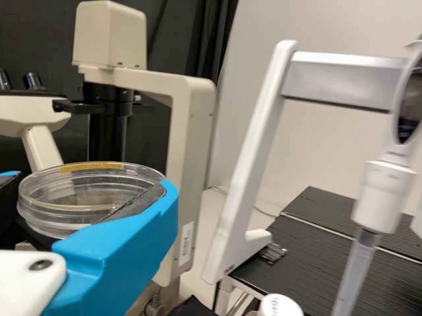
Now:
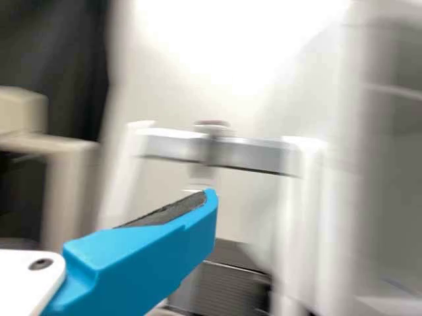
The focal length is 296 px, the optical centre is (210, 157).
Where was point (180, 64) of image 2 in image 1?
out of view
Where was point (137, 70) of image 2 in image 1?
out of view
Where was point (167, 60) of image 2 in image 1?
out of view
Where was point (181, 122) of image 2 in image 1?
[323, 46]
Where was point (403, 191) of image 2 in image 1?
out of view
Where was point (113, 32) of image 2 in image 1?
out of view
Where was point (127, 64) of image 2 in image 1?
out of view
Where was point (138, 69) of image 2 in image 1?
out of view
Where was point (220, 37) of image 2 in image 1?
out of view
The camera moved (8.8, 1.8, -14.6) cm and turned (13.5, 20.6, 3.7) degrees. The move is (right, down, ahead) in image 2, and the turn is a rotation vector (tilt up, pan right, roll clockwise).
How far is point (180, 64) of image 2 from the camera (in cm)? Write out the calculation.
In image 1: out of view, so can't triangulate
Depth ~ 116.0 cm
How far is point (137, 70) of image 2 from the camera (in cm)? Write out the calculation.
In image 1: out of view, so can't triangulate
Depth ~ 119.7 cm
